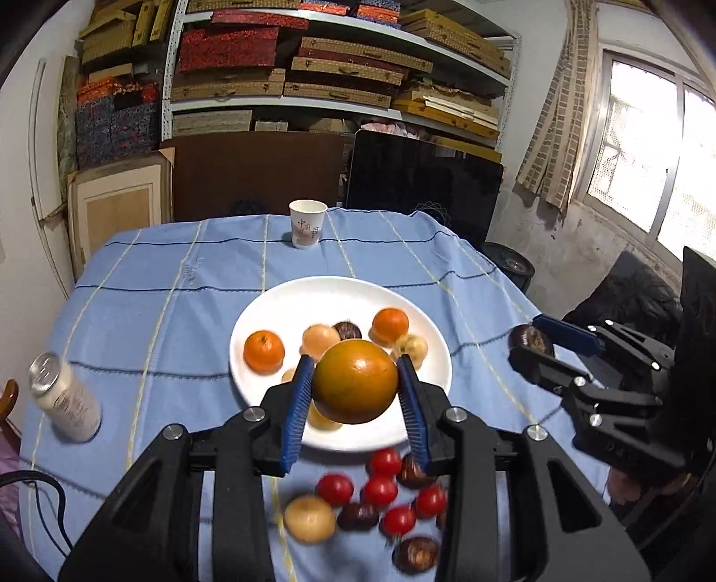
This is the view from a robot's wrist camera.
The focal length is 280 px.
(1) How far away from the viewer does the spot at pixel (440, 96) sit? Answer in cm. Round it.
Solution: About 121 centimetres.
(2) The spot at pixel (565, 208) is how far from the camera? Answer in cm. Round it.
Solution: About 112 centimetres.
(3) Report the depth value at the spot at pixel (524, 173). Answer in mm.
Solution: About 1323 millimetres.
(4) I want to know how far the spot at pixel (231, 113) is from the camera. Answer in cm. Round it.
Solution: About 99 centimetres.
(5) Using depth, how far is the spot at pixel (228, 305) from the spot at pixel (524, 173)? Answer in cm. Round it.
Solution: About 172 centimetres.
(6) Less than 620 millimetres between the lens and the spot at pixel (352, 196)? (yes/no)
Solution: No.
